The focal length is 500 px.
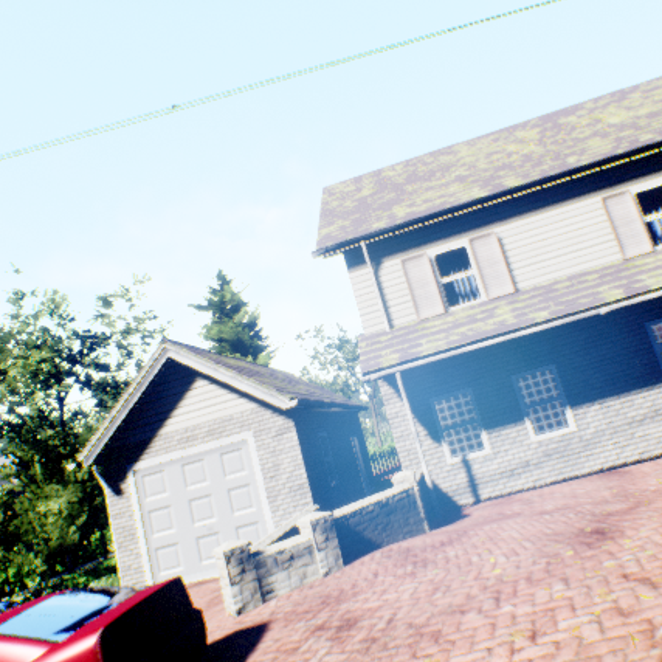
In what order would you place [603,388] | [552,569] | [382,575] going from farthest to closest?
[603,388] → [382,575] → [552,569]

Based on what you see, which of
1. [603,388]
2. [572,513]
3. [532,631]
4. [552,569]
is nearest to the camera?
[532,631]

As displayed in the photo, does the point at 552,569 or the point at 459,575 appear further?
the point at 459,575

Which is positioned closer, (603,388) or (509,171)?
(603,388)

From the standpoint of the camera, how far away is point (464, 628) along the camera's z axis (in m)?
4.38

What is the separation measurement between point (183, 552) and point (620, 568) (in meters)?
10.8

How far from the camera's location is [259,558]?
7361 millimetres

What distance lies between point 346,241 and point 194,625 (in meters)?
9.07

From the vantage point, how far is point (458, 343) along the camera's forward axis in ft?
35.0

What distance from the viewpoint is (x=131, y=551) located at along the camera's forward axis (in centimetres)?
1281

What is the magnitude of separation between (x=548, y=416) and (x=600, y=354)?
1891mm

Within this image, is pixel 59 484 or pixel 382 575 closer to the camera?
pixel 382 575

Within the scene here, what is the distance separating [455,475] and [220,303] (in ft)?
70.0

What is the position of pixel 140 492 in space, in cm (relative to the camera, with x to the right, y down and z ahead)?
(-484, 416, 1307)

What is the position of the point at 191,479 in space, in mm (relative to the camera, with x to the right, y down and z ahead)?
(-3487, 3791, 12825)

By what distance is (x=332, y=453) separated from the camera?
15.4 metres

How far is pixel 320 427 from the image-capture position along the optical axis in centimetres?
1485

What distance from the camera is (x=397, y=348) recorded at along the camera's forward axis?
448 inches

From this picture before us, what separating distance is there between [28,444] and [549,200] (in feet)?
65.6

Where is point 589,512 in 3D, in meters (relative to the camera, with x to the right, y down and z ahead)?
(4.03, 2.81, 7.31)

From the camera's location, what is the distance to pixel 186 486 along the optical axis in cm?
1283

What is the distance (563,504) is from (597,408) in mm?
3399

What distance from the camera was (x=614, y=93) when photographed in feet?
55.5
